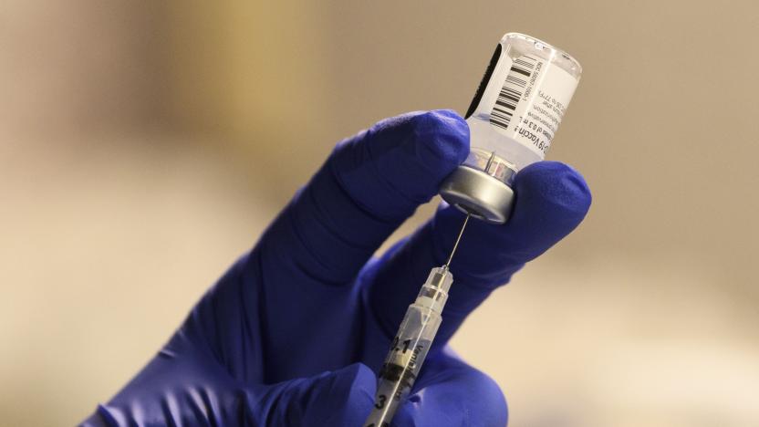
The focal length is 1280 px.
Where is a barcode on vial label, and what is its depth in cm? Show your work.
Location: (512, 90)
Edges: (496, 125), (528, 57)
Size in the image = √((528 − 496)² + (125 − 57)²) = 75 px
True size ≈ 1.5 cm
Distance from the camera = focal length × true size ÷ size in the image = 1280 × 1.5 ÷ 75 = 25.6 cm
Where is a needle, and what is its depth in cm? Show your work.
Location: (457, 242)
Edges: (445, 268), (469, 213)
Size in the image = √((469 − 445)² + (268 − 213)²) = 60 px
True size ≈ 1.2 cm
Distance from the camera = focal length × true size ÷ size in the image = 1280 × 1.2 ÷ 60 = 25.6 cm
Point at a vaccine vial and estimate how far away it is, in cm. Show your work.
Location: (510, 122)
Edges: (472, 215), (546, 44)
Size in the image = √((546 − 472)² + (215 − 44)²) = 186 px
True size ≈ 3.7 cm
Distance from the camera = focal length × true size ÷ size in the image = 1280 × 3.7 ÷ 186 = 25.5 cm
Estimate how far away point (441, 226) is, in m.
0.296
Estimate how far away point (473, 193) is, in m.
0.249
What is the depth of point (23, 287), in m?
0.362
